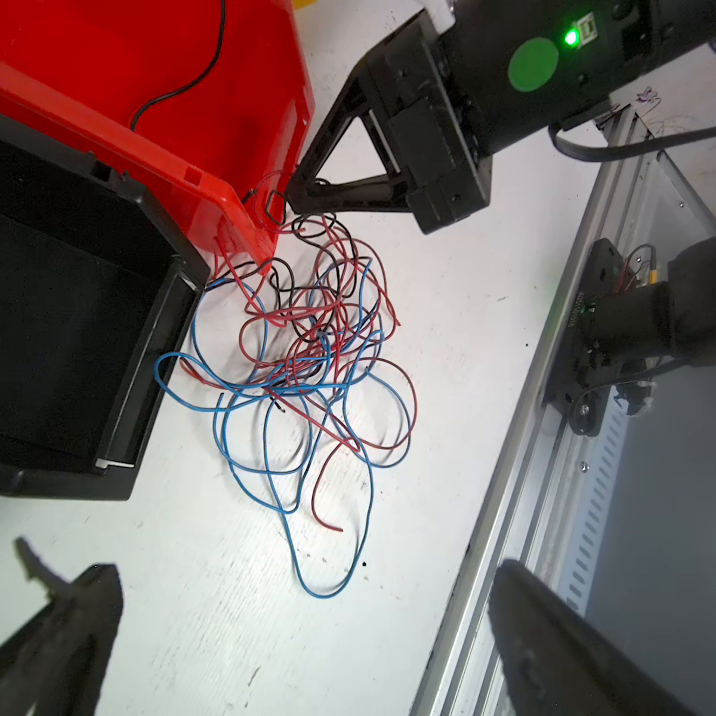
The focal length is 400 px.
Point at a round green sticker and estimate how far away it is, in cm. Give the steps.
Pixel: (533, 56)
Edges: (515, 52), (551, 77)
Size in pixels = sqrt((551 - 515)^2 + (77 - 52)^2) = 44 px
Actual size ≈ 1.6 cm
Depth = focal length * actual size / size in pixels = 400 * 1.6 / 44 = 14.5 cm
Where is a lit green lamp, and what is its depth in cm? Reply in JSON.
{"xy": [570, 39], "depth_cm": 14.2}
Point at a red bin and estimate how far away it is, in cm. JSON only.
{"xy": [113, 92], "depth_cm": 24.2}
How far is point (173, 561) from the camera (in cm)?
22.2
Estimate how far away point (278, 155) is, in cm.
24.0
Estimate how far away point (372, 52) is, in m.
0.164
